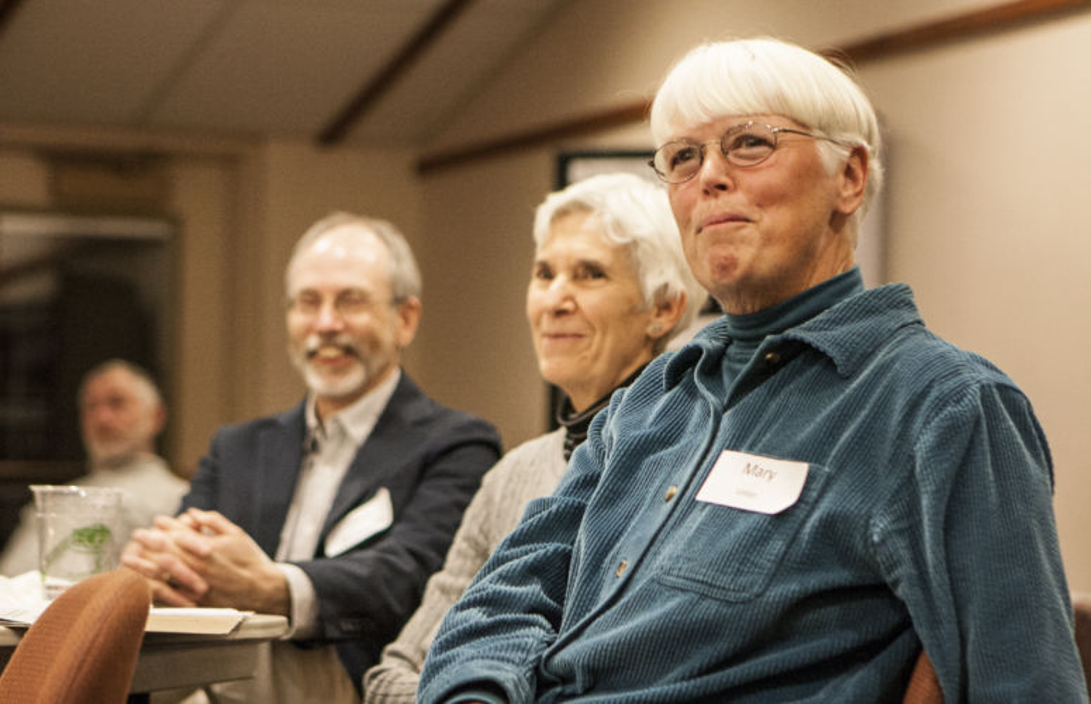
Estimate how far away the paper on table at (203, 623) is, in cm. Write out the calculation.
Endpoints: (146, 617), (248, 618)
True span ≈ 10.5 cm
Apparent span = √((248 − 146)² + (618 − 617)²) = 102 px
Focal length ≈ 3830 px
Distance = focal length × true span / apparent span = 3830 × 10.5 / 102 = 394.3 cm
